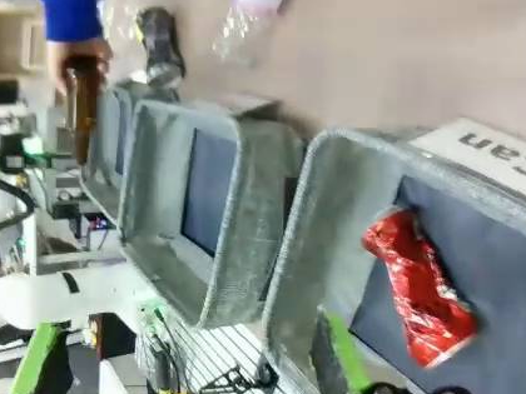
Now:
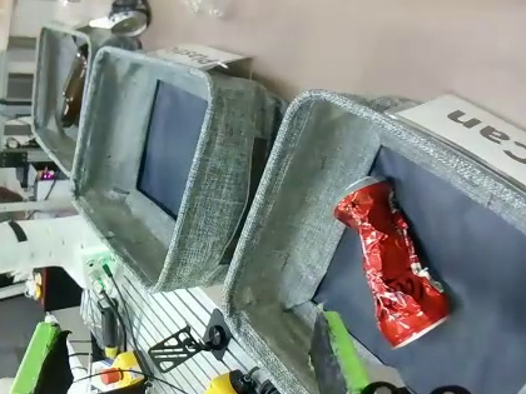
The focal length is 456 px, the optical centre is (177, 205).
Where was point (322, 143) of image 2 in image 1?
[347, 178]
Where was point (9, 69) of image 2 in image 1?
[57, 124]
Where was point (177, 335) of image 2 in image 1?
[227, 374]
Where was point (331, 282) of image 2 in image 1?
[366, 311]
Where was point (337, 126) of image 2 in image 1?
[360, 161]
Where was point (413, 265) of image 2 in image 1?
[439, 288]
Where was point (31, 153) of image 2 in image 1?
[83, 204]
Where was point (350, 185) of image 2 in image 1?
[375, 216]
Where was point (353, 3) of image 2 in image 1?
[367, 40]
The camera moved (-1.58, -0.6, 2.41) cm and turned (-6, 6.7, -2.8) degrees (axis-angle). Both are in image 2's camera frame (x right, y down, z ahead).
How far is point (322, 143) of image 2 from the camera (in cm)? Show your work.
Match in image 1: (347, 178)
Lens distortion: too large to triangulate
Estimated depth ≈ 35.7 cm
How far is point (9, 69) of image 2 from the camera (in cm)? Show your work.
Match in image 1: (57, 124)
Lens distortion: too large to triangulate
Estimated depth ≈ 218.9 cm
